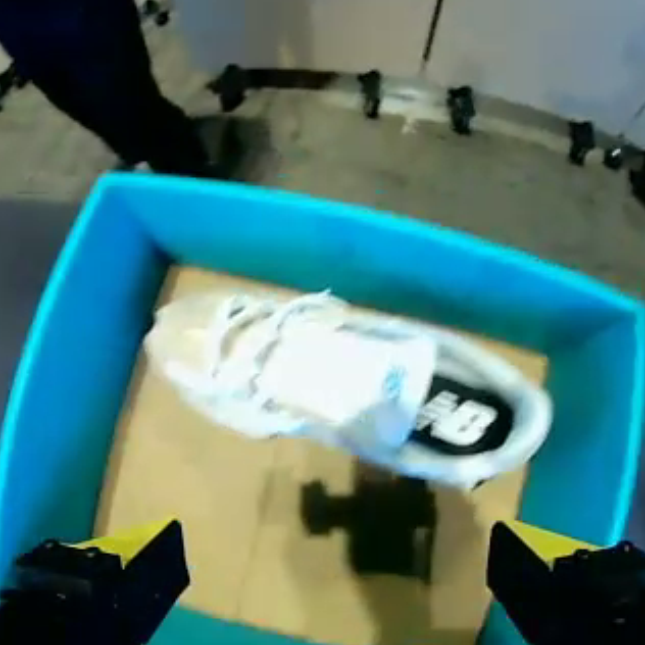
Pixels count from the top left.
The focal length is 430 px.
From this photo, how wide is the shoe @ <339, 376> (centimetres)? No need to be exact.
8 cm wide.

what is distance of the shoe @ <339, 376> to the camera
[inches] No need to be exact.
I'd say 10 in.

